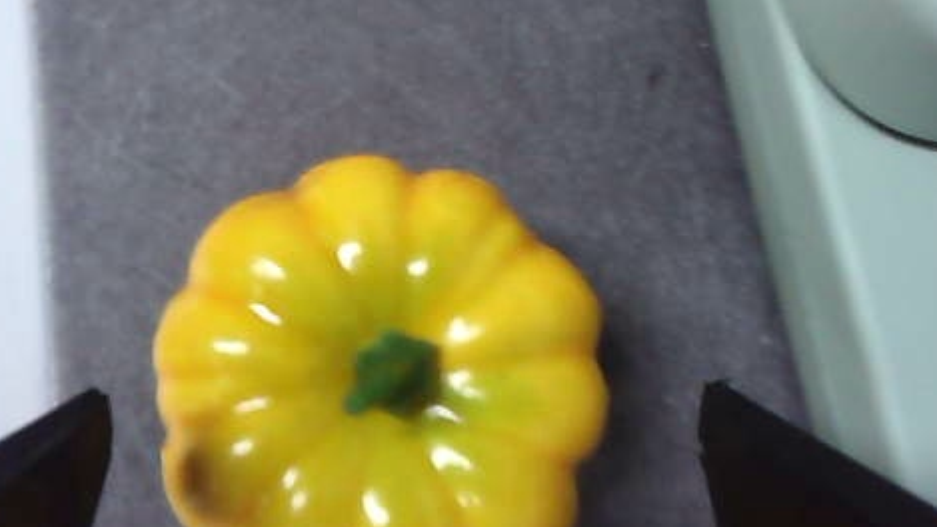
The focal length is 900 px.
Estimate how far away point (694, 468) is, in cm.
19.0
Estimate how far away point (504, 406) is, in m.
0.138
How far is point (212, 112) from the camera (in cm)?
20.9
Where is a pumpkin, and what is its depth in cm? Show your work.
Position in the image: (380, 382)
Edges: (154, 351), (597, 437)
Span in pixels = sqrt((597 - 154)^2 + (437 - 351)^2) = 451 px
True span: about 7.0 cm
Depth = focal length * true span / span in pixels = 900 * 7.0 / 451 = 14.0 cm
